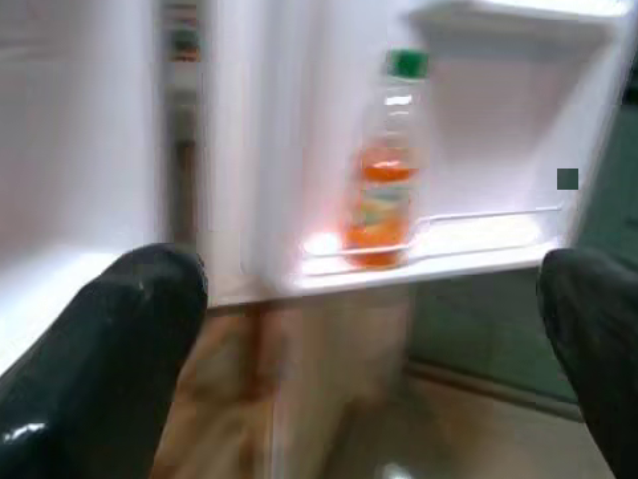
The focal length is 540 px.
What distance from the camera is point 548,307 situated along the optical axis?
0.096 meters

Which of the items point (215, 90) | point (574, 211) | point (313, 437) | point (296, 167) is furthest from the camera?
point (313, 437)

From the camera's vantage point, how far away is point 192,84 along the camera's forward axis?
38.2cm

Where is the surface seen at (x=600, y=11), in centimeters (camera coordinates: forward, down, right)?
(41.3, -18.1, 22.3)

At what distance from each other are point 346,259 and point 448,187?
0.134 meters

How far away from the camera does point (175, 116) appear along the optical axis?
1.287ft

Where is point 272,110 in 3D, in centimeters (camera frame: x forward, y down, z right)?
(40.1, -9.6, -3.5)

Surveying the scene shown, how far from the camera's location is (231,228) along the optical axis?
0.388 meters

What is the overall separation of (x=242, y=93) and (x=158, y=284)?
29.1 centimetres

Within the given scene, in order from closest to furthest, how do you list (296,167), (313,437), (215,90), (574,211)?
(215,90)
(296,167)
(574,211)
(313,437)

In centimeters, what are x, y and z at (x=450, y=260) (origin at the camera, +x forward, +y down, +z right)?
(49.7, 1.9, 12.1)

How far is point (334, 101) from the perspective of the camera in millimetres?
421

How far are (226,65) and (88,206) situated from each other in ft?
0.563

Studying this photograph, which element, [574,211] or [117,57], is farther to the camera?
[574,211]

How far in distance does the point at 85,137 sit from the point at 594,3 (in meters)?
0.410

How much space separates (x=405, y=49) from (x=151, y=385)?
0.388 m

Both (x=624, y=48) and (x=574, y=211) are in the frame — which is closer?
(x=624, y=48)

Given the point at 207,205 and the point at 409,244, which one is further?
the point at 409,244

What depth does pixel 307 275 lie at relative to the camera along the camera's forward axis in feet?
1.431

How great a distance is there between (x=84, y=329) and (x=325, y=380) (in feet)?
2.541

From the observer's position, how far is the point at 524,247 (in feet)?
1.691

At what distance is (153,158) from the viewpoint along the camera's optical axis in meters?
0.404

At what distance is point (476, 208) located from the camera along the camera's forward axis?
53.1cm
